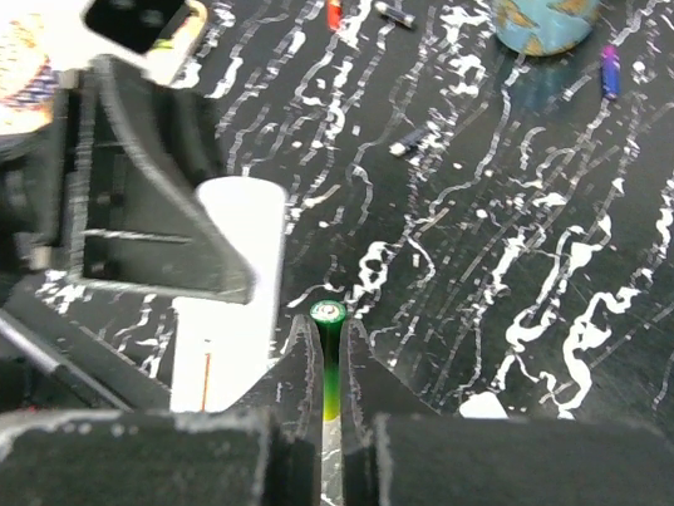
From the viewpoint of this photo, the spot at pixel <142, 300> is 0.479 meters away.
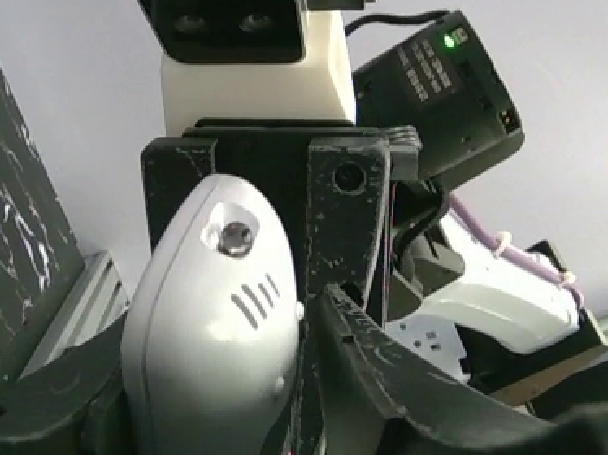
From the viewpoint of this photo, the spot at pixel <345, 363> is 0.100 meters away.
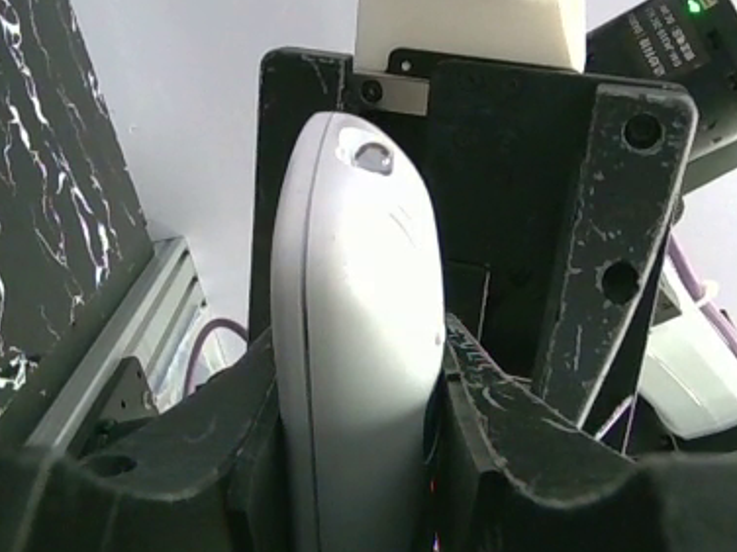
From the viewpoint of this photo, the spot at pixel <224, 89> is 0.697 meters away.
